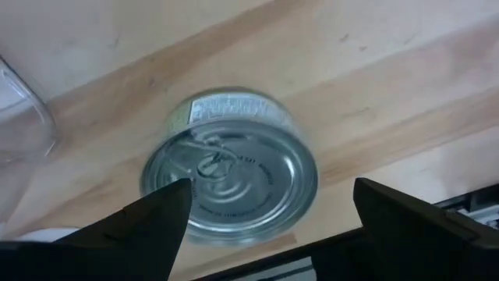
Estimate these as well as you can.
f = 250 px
> Sideways, where's the round silver tin can near x=230, y=165 compared to the fingertips? Reply in plain English.
The arm's lateral step to align the jaws with the round silver tin can near x=230, y=165 is 2.0 centimetres left.
> Along the gripper's forward direction, how far do the fingertips have left to the round silver tin can near x=230, y=165? Reply in plain English.
Measured along the approach axis, the fingertips are short of the round silver tin can near x=230, y=165 by 1.3 centimetres.
> In the wrist image, what vertical offset does the round silver tin can near x=230, y=165 have from the end effector's pointing axis? Reply in plain English.
In the tool frame, the up-or-down offset from the tool line to the round silver tin can near x=230, y=165 is 0.4 centimetres up.
